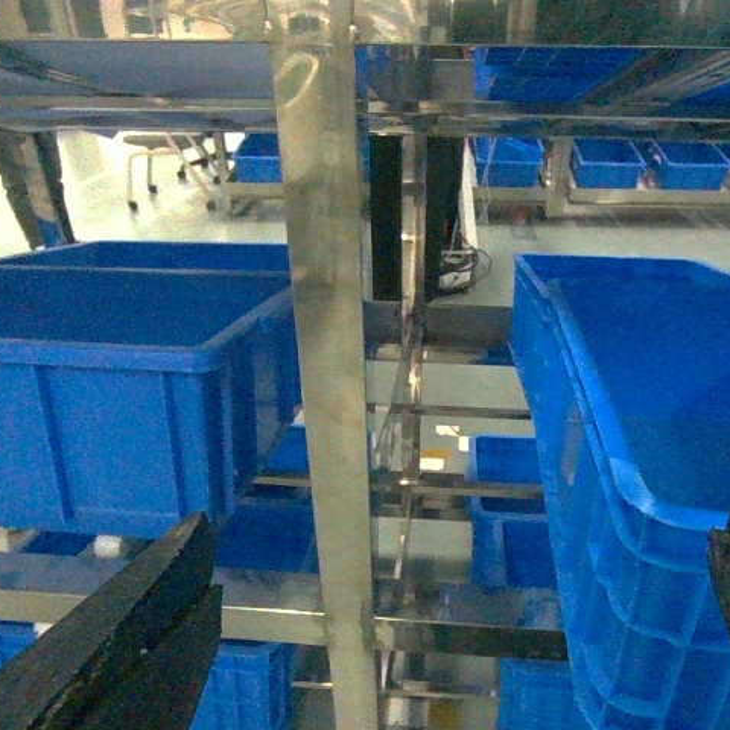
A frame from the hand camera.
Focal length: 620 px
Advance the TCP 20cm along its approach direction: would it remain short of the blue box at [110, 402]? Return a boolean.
True
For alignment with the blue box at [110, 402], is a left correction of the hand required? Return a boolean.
True
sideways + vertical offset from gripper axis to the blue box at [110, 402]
Left by 24.0cm, then down by 18.4cm
